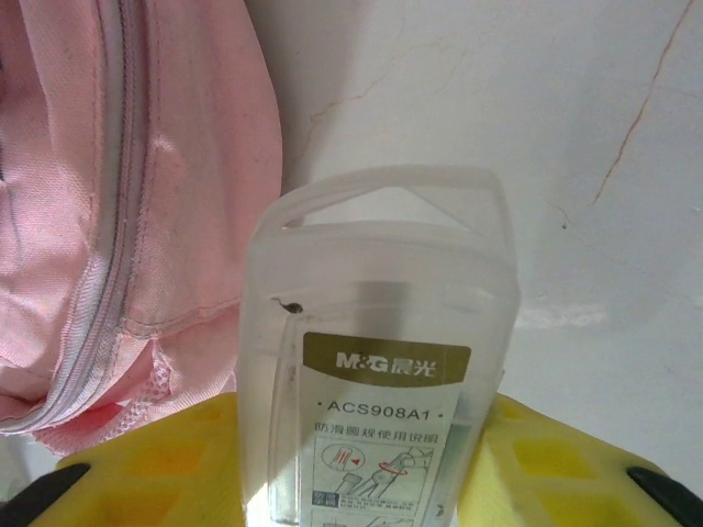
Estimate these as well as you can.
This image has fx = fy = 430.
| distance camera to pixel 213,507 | 67 mm |
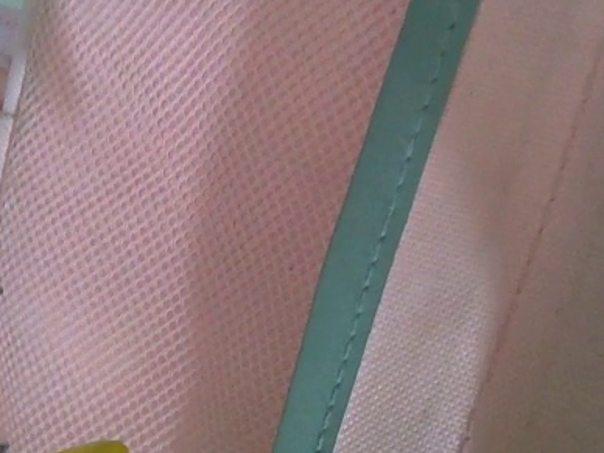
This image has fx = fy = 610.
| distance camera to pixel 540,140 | 84 mm |
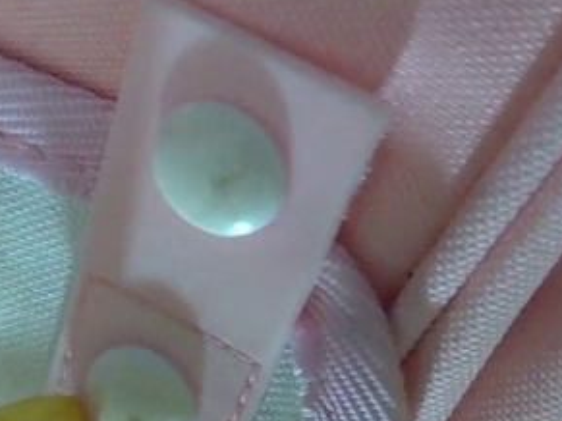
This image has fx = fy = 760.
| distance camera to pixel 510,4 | 66 mm |
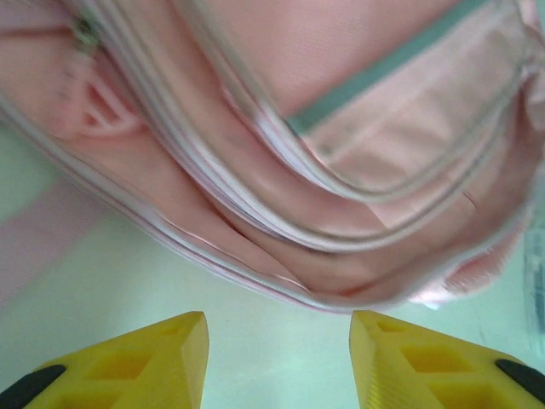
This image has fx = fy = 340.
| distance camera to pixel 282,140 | 129 mm |
